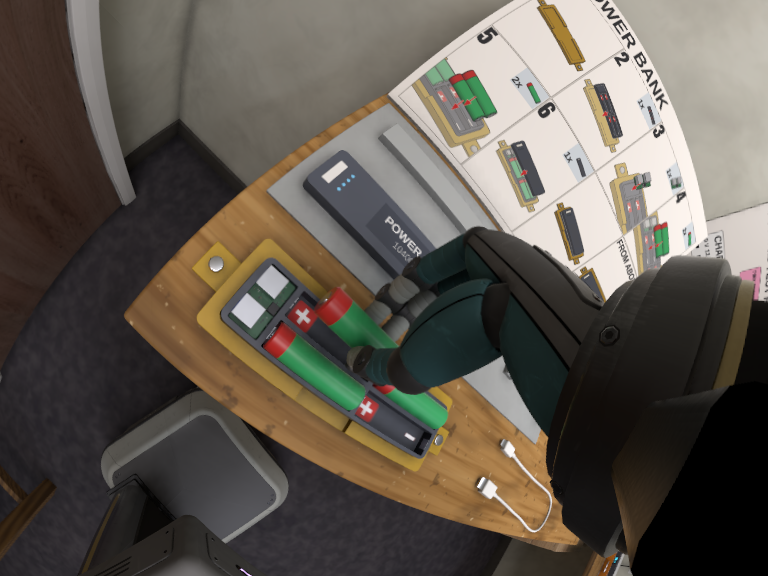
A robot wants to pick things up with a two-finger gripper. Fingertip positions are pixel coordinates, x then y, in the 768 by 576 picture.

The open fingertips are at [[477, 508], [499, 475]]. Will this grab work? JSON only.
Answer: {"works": true}

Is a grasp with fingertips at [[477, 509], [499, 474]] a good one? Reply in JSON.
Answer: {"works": true}

